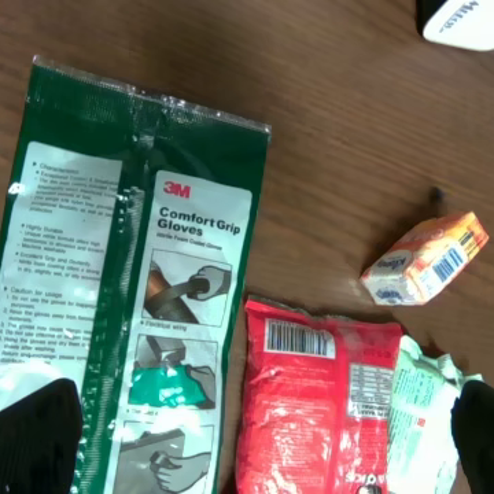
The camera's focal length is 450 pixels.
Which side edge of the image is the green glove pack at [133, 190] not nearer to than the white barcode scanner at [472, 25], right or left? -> Right.
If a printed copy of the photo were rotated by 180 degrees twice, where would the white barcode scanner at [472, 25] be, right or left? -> Right.
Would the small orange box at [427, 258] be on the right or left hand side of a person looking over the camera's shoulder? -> Right.
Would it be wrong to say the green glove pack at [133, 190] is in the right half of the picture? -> Yes.
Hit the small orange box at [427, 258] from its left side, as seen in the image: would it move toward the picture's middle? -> No.
